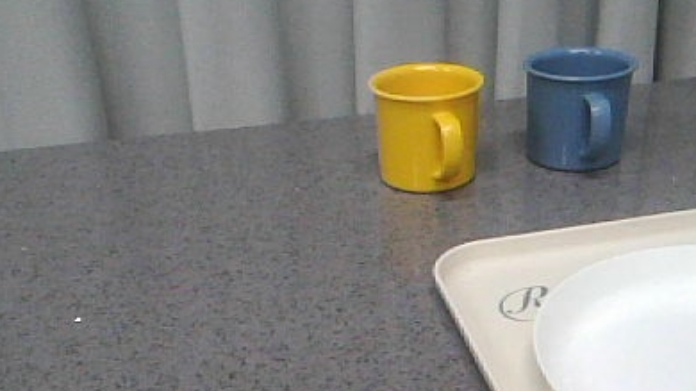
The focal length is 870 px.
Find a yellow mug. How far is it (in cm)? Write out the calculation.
Pixel: (425, 99)
Edges: (377, 127), (477, 127)
Span in pixels = 477 − 377 = 100 px
Actual span ≈ 6.7 cm
Distance = focal length × actual span ÷ span in pixels = 870 × 6.7 ÷ 100 = 58.3 cm
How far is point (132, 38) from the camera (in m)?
0.684
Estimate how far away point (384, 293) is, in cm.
47.5
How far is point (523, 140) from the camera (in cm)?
67.7
